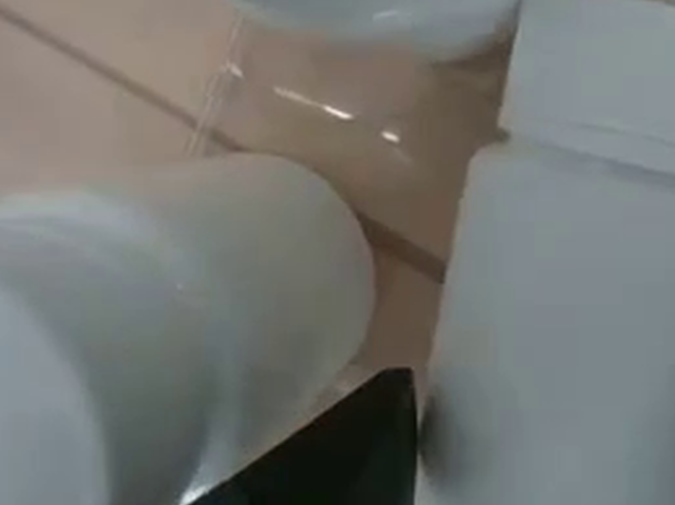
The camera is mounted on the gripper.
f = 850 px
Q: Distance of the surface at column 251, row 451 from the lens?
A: About 98 millimetres.
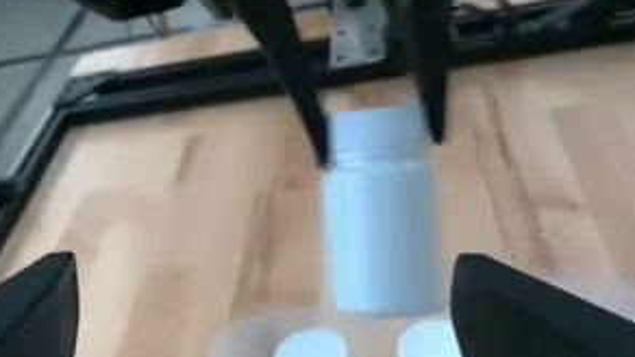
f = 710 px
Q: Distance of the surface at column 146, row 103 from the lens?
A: About 708 millimetres.
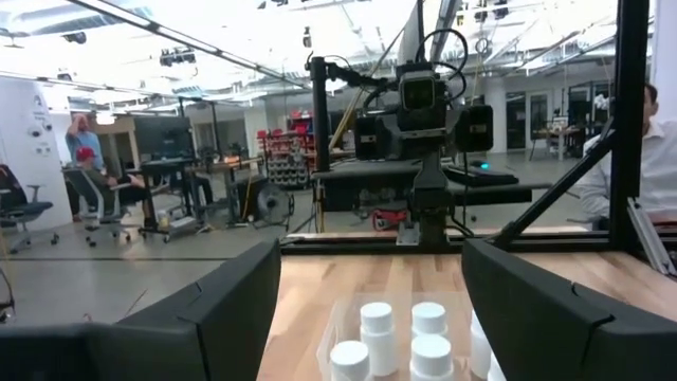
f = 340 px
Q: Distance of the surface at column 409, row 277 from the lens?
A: About 585 millimetres.
